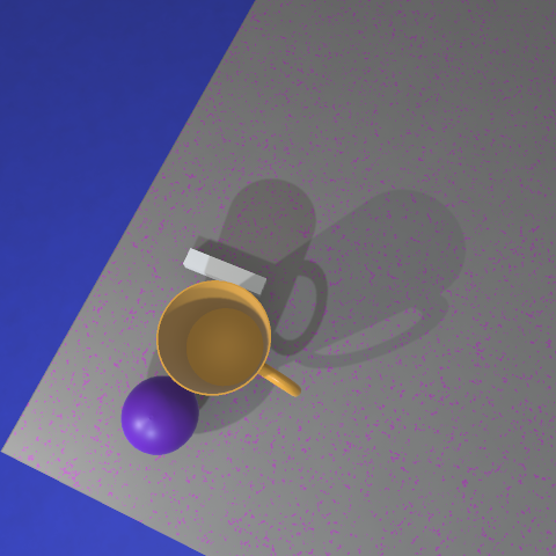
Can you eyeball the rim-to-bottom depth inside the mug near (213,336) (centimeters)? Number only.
9.8
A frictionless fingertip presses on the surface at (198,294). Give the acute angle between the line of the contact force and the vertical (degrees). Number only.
89
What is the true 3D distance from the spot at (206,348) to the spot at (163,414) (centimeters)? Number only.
8.6
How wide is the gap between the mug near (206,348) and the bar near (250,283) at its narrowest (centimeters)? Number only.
1.9
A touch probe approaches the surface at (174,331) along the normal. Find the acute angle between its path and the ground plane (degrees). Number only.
2
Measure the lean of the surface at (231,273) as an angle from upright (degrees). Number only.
90
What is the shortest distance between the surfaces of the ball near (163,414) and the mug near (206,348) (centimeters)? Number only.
0.6
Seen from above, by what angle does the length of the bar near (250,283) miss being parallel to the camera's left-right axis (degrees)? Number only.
22
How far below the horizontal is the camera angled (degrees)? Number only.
76
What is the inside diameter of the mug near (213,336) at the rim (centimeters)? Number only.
8.4
